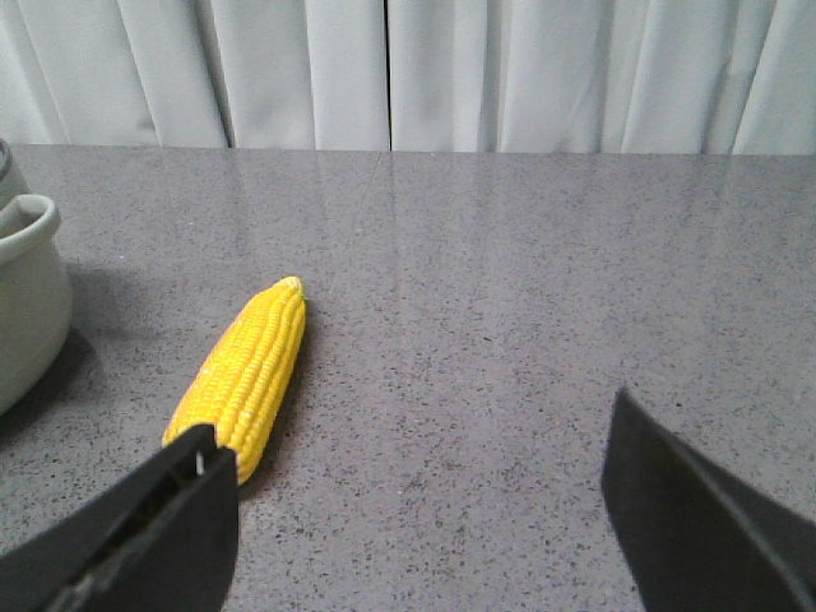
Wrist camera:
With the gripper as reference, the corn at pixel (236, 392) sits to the left.
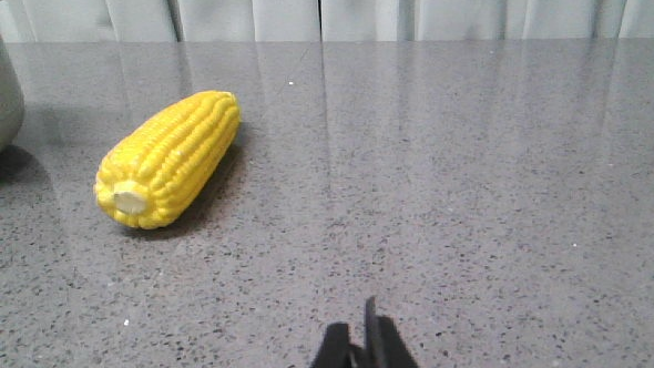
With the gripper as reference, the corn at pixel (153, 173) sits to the left.
